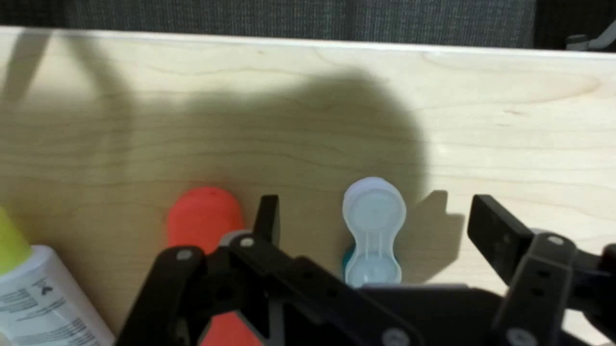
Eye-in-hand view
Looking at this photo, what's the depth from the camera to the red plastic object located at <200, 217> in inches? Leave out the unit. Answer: 6
